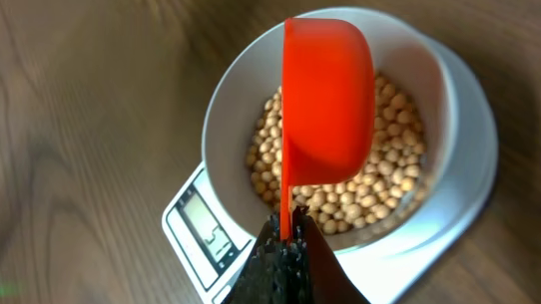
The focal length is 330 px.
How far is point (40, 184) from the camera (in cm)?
35.7
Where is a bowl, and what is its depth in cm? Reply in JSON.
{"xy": [406, 61], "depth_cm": 15.3}
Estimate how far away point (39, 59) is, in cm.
45.8
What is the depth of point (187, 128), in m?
0.293
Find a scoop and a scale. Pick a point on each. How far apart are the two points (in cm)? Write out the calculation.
Scoop: at (326, 71), depth ≈ 10.1 cm
Scale: at (211, 242), depth ≈ 22.3 cm
Gap across the image ≈ 11.5 cm
Depth gap = 22.3 - 10.1 = 12.2 cm
Total distance = sqrt(gap across the image^2 + depth gap^2) = sqrt(11.5^2 + 12.2^2) = 16.8 cm
